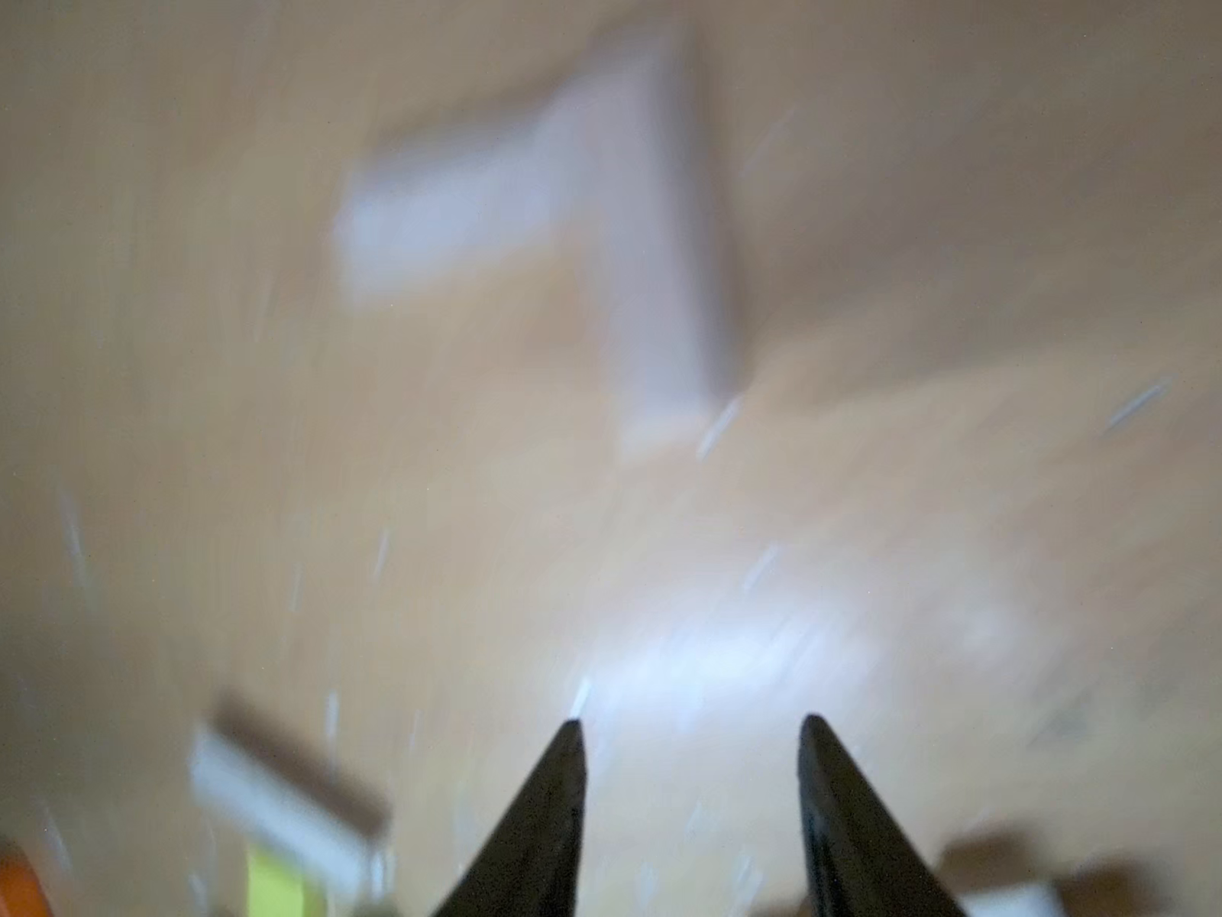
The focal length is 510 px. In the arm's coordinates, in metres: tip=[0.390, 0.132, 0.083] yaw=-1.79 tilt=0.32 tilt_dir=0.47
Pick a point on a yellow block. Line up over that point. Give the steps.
Yellow block: at (282, 880)
Where the gripper would land: (724, 577)
Offset right in the image ≈ -0.192 m
Offset up in the image ≈ -0.151 m
Image right, in the arm's axes = (cos(yaw), sin(yaw)) = (cos(-1.79), sin(-1.79)) = (-0.217, -0.976)
Image up, in the arm's axes = (-sin(yaw), cos(yaw)) = (0.976, -0.217)
Move = offset right * image right + offset up * image up = -0.192 * (-0.217, -0.976) + (-0.151) * (0.976, -0.217) = (-0.106, 0.220) m
Goal = tip + move = (0.390, 0.132) + (-0.106, 0.220) = (0.284, 0.352) m
Distance to move = sqrt((-0.106)^2 + 0.220^2) = 0.244 m
Lined up to begin with (within 0.02 m)? 0.244 >= 0.02, so no
